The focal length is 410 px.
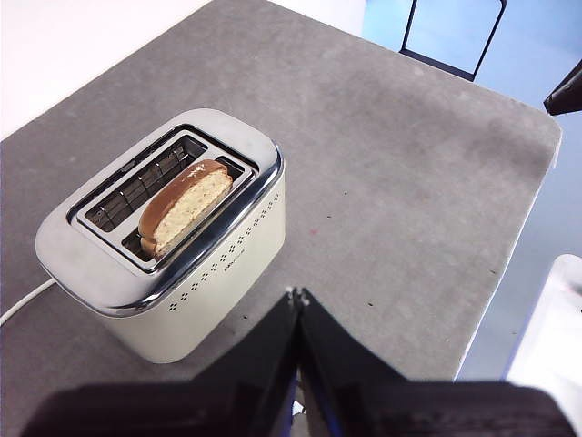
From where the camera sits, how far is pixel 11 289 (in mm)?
562

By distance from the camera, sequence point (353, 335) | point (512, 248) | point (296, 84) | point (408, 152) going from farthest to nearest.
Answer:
1. point (296, 84)
2. point (408, 152)
3. point (512, 248)
4. point (353, 335)

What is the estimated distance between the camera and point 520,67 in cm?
221.2

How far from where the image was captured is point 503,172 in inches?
26.87

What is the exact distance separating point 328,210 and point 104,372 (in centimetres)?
37.0

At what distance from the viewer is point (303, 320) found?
0.108m

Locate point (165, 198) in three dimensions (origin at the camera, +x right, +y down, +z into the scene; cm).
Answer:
(-11.9, -1.8, 36.9)

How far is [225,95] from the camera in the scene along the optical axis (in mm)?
785

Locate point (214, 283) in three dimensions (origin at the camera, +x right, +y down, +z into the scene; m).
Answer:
(-0.089, 0.068, 0.437)

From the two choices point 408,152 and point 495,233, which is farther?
point 408,152

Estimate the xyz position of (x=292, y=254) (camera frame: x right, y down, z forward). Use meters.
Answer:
(-0.008, 0.051, 0.594)

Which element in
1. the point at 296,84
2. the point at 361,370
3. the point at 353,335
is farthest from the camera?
the point at 296,84

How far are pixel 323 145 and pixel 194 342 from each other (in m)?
0.392

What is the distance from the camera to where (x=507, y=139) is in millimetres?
724

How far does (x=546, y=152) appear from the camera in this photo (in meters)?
0.708

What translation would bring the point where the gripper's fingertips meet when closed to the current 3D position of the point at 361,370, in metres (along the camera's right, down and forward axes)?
(0.013, 0.003, -0.051)

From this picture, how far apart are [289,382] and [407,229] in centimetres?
53.9

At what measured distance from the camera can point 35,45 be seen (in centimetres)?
67.7

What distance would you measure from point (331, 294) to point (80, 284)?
30.9cm

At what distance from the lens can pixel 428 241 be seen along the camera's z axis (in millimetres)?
609

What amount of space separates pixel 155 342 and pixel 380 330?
0.905ft

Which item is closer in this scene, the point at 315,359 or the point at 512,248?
the point at 315,359

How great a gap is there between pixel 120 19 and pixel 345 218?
1.909 ft

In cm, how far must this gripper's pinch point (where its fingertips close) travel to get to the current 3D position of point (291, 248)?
46.7

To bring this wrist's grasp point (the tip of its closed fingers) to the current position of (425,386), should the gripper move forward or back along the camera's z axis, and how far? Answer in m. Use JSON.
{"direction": "back", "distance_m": 0.076}

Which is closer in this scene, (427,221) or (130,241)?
(130,241)

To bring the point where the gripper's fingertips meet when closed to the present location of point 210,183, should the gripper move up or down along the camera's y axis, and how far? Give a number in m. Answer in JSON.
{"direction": "up", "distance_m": 0.061}
